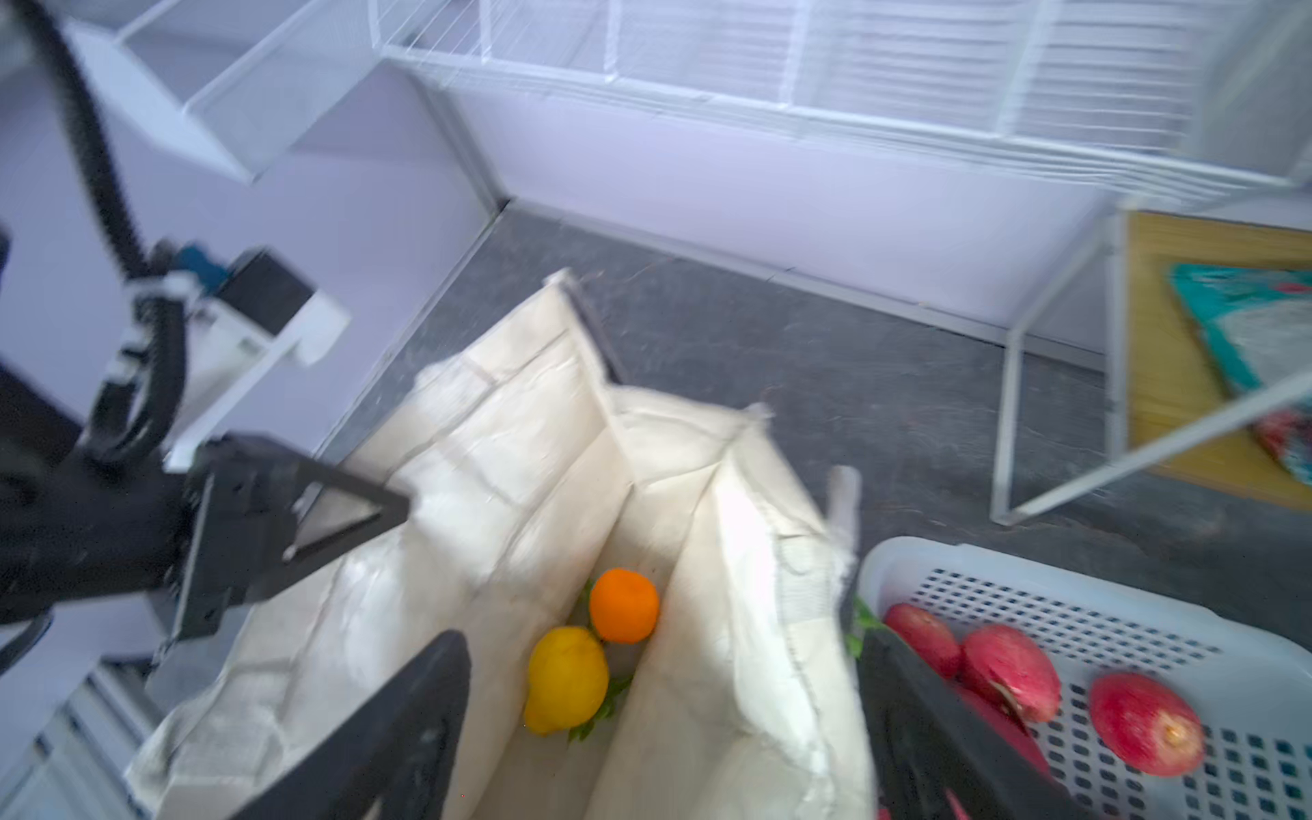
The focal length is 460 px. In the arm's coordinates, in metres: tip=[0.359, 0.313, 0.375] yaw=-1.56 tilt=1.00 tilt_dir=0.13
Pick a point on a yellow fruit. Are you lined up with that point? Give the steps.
Yellow fruit: pixel (566, 680)
Going straight down, the gripper lands at: (727, 671)
Error right in the picture ≈ -0.126 m
Error up in the picture ≈ -0.006 m
Picture right, in the arm's axes = (cos(yaw), sin(yaw)) = (cos(-1.56), sin(-1.56)) = (0.011, -1.000)
Picture up, in the arm's axes = (-sin(yaw), cos(yaw)) = (1.000, 0.011)
Move = error right × picture right + error up × picture up = -0.126 × (0.011, -1.000) + (-0.006) × (1.000, 0.011) = (-0.007, 0.126) m
Goal = tip + move = (0.359, 0.313) + (-0.007, 0.126) = (0.352, 0.439) m
Distance to move = √((-0.007)² + 0.126²) = 0.126 m
Lined up (within 0.02 m)? 0.126 ≥ 0.02, so no
